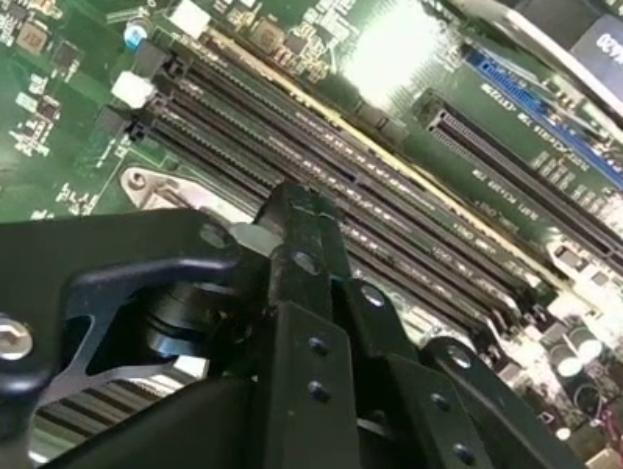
<question>closer to camera: the point at (42, 13) or the point at (195, 204)?</question>
<answer>The point at (42, 13)</answer>
<question>Which lies at a shorter distance from the camera: the point at (3, 60) or the point at (403, 254)?</question>
<answer>The point at (3, 60)</answer>
<question>What distance separates the point at (71, 28) from the camera? [metres]</question>
<answer>0.164 m</answer>
<question>I'd like the distance from the camera to the point at (69, 122). [metres]</question>
<answer>0.176 m</answer>
<question>What is the true 3D distance from the point at (195, 204) to the point at (42, 13)? [metres]</question>
<answer>0.067 m</answer>
